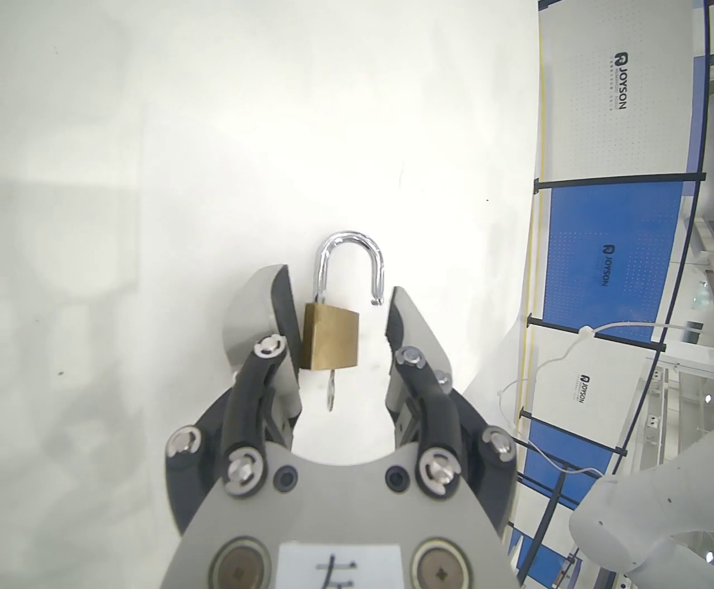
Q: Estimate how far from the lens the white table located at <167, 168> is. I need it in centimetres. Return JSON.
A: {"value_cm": 9.5}
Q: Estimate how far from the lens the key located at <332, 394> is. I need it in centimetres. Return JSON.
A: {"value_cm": 18.1}
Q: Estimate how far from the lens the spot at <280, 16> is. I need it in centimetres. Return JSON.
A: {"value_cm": 10.9}
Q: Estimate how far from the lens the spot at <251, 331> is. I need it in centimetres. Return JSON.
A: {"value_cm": 9.2}
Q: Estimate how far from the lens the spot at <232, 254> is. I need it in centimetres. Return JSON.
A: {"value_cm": 11.9}
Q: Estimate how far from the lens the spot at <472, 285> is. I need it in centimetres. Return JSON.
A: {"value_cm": 31.8}
